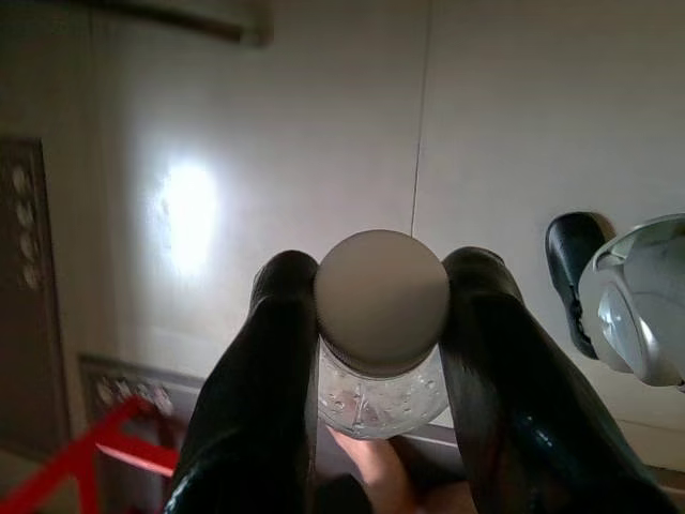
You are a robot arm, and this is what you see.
<question>Any idea how far point <396, 117> is from the round grey cap @ <381, 299>?
[A] 59 centimetres [B] 117 centimetres</question>
<answer>A</answer>
<question>Tell me if point <408, 338> is beyond 19 centimetres from the camera.
[A] Yes [B] No</question>
<answer>B</answer>
<question>is the round grey cap @ <381, 299> further away than 4 centimetres from cam
[A] No [B] Yes</question>
<answer>B</answer>
<question>What is the depth value of point <365, 185>?
[A] 67 centimetres [B] 106 centimetres</question>
<answer>A</answer>
<question>Please tell me whether point <19, 229> or point <389, 295> is farther from the camera.
[A] point <389, 295> [B] point <19, 229></question>
<answer>B</answer>
